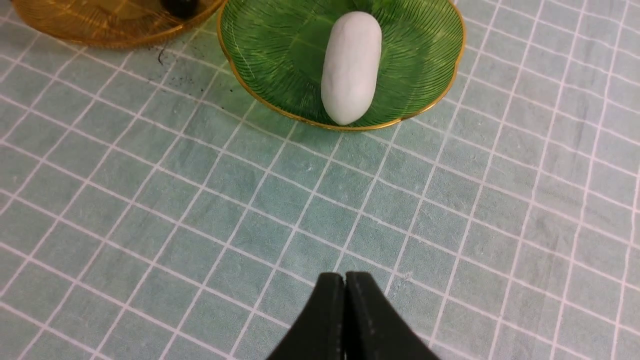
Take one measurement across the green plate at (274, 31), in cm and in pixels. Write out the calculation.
Real span ≈ 22.4 cm
Edge pixels: (230, 65), (457, 65)
Span in the image = 457 − 230 = 227 px
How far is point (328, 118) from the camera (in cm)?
45.2
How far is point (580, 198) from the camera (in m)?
0.440
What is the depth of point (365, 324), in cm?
8.8
